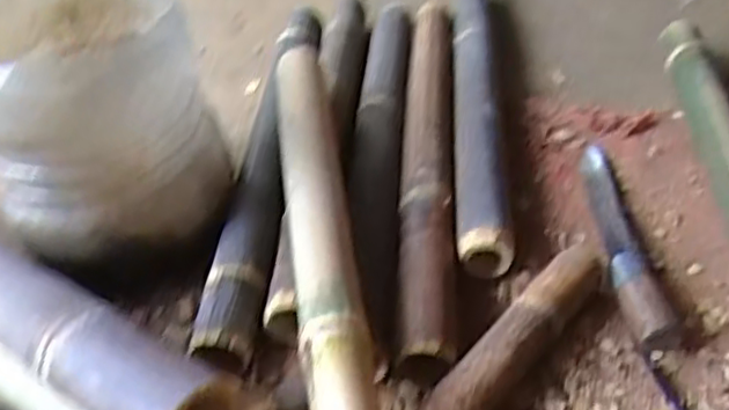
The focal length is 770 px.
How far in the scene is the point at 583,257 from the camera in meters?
0.722

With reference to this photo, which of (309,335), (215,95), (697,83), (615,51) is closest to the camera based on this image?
(309,335)

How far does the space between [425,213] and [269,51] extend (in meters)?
0.480

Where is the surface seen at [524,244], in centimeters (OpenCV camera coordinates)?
(16.3, 4.0, 76.9)

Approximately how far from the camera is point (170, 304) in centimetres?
82.6

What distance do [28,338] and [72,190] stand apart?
0.484 feet

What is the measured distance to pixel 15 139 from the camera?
714 millimetres

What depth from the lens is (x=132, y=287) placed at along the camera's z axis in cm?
82.0

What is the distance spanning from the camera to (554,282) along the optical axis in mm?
692

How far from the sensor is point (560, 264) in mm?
709

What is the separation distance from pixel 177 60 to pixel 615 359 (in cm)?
52.1

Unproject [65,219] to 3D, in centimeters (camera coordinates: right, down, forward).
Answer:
(-28.2, 1.4, 75.8)

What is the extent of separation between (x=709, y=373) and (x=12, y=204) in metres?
0.671

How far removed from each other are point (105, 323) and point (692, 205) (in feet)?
1.911

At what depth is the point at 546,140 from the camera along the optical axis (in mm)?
904

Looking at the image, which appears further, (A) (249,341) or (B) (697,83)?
(B) (697,83)

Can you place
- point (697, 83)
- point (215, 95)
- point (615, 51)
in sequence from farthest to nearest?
point (215, 95), point (615, 51), point (697, 83)

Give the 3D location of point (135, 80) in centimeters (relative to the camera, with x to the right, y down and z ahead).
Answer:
(-21.5, -11.8, 75.0)

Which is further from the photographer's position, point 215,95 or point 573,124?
point 215,95

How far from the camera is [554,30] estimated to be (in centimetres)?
110.0

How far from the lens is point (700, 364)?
0.661 m

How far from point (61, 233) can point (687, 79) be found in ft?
2.213

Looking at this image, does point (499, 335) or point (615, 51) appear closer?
point (499, 335)
